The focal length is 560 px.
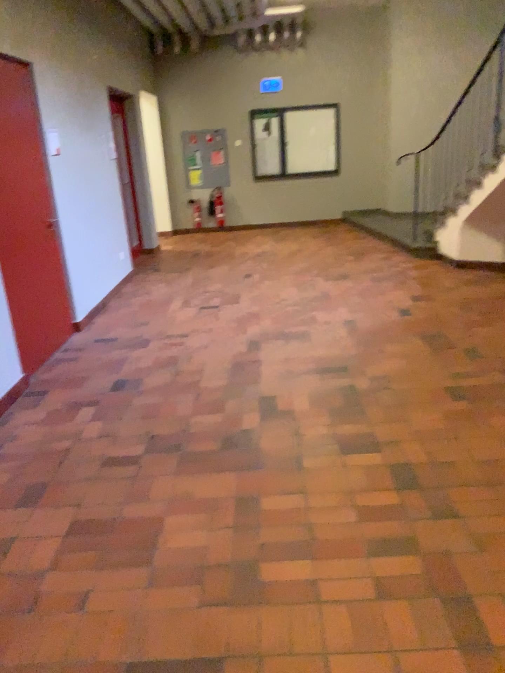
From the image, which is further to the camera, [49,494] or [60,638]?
[49,494]

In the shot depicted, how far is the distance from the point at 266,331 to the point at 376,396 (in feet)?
4.83

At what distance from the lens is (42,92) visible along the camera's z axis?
4.71 metres

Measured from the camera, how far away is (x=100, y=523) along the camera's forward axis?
7.75ft

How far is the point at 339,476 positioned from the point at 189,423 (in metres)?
0.98

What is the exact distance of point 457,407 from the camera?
10.4 ft

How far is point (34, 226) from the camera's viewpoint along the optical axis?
4242mm

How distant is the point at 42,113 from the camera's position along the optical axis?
4.72 metres

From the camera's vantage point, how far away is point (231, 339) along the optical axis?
450 cm

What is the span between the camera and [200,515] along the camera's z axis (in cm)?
238

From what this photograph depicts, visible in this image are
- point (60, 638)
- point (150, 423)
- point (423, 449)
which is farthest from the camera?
point (150, 423)

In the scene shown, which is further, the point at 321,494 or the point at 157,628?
the point at 321,494

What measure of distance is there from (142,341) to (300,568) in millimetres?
2846

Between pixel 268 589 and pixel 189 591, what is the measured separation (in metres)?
0.28

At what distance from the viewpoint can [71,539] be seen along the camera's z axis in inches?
89.6

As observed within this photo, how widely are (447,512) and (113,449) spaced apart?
1.68m

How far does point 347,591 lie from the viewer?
1926 millimetres

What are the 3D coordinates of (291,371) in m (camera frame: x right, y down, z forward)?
(0.28, 0.28, 3.81)

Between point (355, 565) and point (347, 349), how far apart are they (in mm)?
2219

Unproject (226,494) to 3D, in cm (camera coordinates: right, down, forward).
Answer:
(-11, 74, 252)

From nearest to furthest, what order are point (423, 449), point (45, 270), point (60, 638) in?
point (60, 638) → point (423, 449) → point (45, 270)

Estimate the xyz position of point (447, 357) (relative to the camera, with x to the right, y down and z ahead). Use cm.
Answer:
(136, 20, 387)

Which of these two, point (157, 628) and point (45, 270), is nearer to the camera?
point (157, 628)
